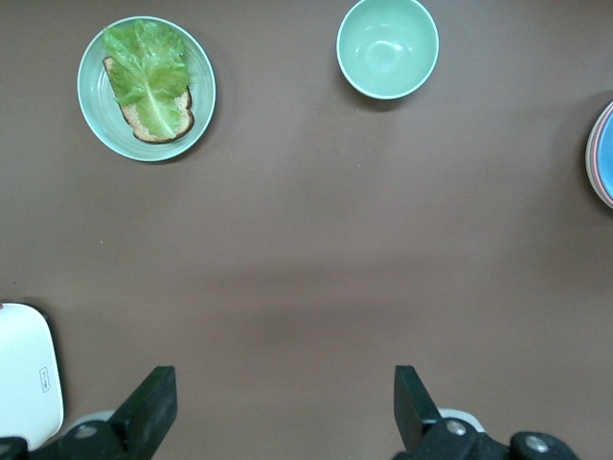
Camera distance of pixel <364, 43> in cm?
Answer:
About 52.2 cm.
What's the z-distance of pixel <311, 173> from the camera in cm?
Answer:
About 55.9 cm.
Tell me if pixel <507, 237> is beyond 20 cm from the camera. Return a boolean.
Answer:
True
Could you estimate how far pixel <440, 343> is from the camera in cm?
Answer:
About 58.9 cm.
